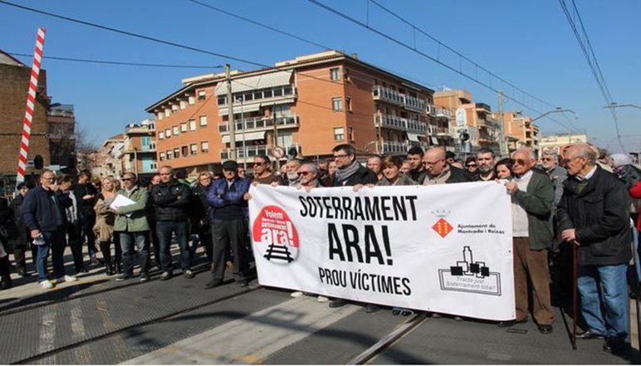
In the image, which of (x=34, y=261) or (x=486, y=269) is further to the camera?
(x=34, y=261)

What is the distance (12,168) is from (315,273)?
37825 millimetres

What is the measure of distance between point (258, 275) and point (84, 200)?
16.0 ft

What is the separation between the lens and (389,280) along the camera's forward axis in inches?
229

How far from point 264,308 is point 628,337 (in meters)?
3.94

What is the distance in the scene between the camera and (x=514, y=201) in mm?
5230

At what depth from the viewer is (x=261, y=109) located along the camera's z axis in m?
59.1

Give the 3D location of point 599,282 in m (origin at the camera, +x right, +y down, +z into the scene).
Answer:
(2.63, 0.94, 4.71)

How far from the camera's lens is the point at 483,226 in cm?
517

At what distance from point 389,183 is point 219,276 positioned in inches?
118

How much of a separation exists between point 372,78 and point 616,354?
5826 centimetres

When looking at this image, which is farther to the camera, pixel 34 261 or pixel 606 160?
pixel 34 261

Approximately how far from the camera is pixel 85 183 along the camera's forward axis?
1036cm

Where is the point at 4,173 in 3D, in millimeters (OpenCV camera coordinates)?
(-23030, -726, 36438)

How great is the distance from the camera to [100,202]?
9.26m

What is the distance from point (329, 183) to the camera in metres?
9.31

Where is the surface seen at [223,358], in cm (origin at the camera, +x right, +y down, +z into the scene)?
(-90, 163, 464)

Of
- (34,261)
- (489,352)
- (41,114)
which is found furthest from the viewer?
(41,114)

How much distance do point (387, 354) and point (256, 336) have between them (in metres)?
1.46

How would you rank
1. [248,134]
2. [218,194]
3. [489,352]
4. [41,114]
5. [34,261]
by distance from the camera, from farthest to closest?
[248,134]
[41,114]
[34,261]
[218,194]
[489,352]

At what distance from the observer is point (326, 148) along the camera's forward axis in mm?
55781

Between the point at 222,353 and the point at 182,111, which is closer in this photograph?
the point at 222,353

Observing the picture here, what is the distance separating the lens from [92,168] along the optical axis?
68500 mm
